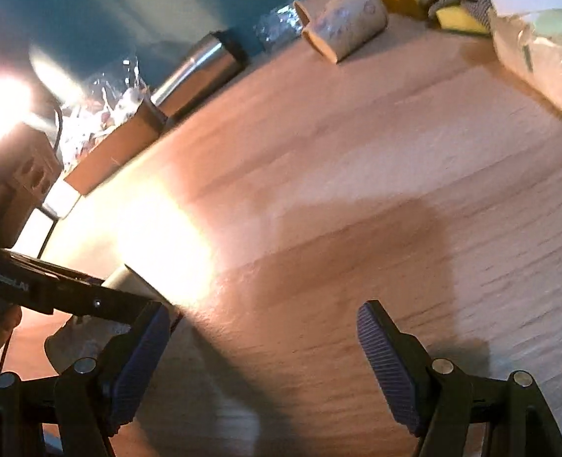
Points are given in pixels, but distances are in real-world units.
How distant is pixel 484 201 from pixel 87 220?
0.549m

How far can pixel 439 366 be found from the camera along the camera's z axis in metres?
0.073

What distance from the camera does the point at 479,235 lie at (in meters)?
0.125

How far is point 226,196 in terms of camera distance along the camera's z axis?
0.851 ft

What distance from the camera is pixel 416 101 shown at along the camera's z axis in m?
0.198

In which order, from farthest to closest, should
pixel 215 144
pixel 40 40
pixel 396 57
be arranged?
pixel 40 40, pixel 215 144, pixel 396 57

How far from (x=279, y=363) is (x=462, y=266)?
0.332ft

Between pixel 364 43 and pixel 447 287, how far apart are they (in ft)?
0.966

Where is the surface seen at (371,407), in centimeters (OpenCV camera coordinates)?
(3.9, 7.5, 10.9)

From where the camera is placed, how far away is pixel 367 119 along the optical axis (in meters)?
0.216

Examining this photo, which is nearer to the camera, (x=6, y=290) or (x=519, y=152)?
(x=6, y=290)

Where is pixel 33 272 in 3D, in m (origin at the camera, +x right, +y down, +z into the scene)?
(-0.104, 0.019, 0.097)

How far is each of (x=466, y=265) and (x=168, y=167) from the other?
0.358m

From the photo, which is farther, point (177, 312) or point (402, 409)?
point (177, 312)

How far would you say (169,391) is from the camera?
167 millimetres

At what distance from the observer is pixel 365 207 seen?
0.173m

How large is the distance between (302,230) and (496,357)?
0.133 m

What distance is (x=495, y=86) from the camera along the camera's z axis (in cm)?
16.1

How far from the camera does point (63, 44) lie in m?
0.399

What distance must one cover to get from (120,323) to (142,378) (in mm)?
58

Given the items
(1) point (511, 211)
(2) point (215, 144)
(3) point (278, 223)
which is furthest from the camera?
(2) point (215, 144)

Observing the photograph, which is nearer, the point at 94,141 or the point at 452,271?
the point at 452,271

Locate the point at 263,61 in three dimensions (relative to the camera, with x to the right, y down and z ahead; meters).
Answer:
(-0.024, -0.268, 0.436)
